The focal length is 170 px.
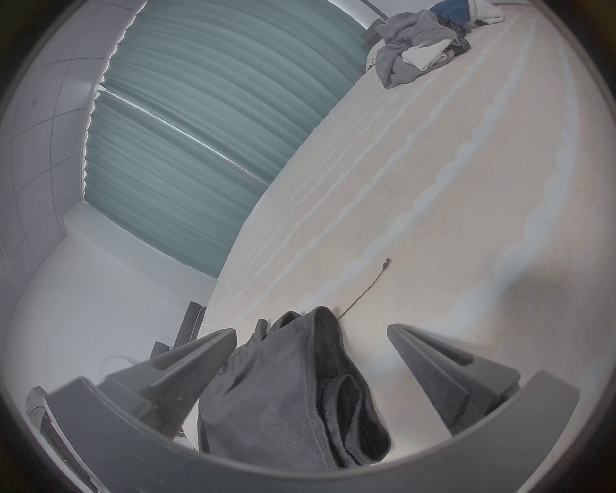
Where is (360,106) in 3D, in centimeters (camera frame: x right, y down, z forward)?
(15.3, -40.8, 38.3)

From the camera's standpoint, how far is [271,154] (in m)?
1.349

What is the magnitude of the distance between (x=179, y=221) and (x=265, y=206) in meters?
1.564

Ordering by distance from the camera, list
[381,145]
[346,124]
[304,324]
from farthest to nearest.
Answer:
[346,124] > [381,145] > [304,324]

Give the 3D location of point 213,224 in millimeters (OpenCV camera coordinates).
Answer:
(-1074, -259, 1743)

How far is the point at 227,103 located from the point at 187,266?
2.079 meters

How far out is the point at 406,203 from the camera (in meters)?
0.122

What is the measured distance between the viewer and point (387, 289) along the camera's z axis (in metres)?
0.103

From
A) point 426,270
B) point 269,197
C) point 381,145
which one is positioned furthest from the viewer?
point 269,197

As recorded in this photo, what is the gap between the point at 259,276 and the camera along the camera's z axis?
0.325m

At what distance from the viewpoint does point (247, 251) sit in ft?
1.823

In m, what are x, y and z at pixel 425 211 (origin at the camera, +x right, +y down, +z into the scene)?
(0.085, -0.026, 0.104)

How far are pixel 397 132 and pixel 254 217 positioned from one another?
84.7cm

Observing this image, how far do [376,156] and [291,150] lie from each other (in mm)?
1386

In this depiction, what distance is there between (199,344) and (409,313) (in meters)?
0.112

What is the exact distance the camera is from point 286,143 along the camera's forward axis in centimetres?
130.1

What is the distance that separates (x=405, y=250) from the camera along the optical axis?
0.105 metres

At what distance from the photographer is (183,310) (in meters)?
1.907

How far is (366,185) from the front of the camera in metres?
0.180

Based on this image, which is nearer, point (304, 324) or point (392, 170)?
point (304, 324)

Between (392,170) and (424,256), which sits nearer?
(424,256)

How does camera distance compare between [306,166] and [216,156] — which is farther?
[216,156]

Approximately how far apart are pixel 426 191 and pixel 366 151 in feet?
0.484
